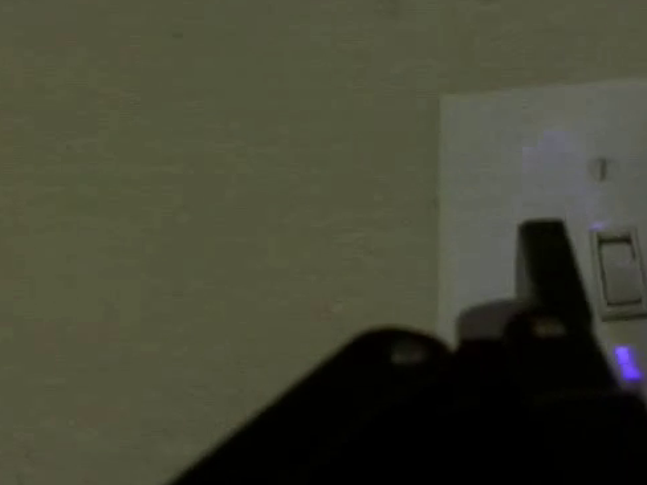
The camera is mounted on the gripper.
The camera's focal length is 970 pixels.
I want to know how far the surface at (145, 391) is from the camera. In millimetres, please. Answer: The surface at (145, 391) sits about 244mm away.
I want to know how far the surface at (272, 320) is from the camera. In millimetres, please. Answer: The surface at (272, 320) sits about 245mm away.
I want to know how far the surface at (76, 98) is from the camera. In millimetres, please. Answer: The surface at (76, 98) sits about 313mm away.
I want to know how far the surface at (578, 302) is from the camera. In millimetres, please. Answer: The surface at (578, 302) sits about 133mm away.
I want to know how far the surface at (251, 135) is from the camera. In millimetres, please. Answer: The surface at (251, 135) sits about 283mm away.
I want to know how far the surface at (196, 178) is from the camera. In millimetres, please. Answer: The surface at (196, 178) sits about 280mm away.
